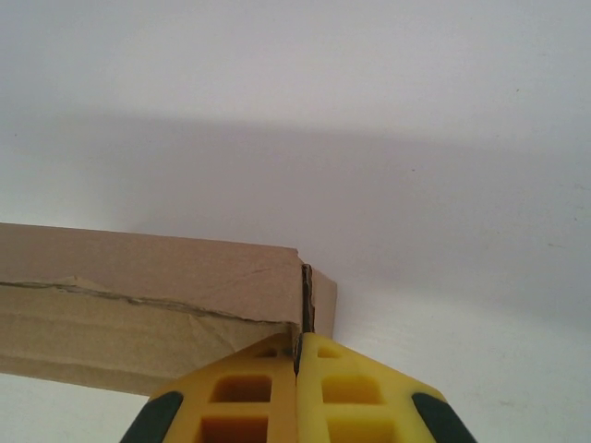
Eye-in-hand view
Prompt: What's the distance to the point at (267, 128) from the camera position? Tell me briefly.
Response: The depth is 23.1 cm.

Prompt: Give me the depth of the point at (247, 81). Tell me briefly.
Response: I'd say 24.3 cm.

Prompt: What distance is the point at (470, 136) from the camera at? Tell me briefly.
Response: The point at (470, 136) sits about 19.8 cm away.

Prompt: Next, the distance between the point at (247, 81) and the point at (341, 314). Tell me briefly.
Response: roughly 16.3 cm

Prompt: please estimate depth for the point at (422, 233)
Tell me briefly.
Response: Somewhere near 19.4 cm.

